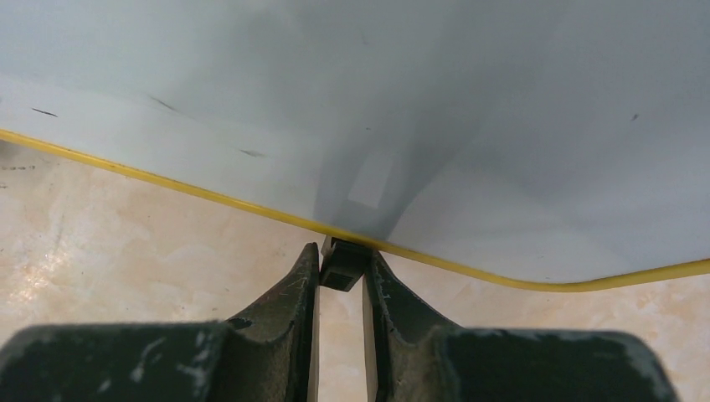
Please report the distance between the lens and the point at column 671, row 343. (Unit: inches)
8 in.
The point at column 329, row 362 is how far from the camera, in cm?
19 cm.
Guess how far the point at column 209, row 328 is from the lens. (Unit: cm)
3 cm.
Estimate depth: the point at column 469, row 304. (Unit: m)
0.19 m.
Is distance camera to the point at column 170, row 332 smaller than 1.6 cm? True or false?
False.
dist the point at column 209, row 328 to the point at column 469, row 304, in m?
0.18 m.
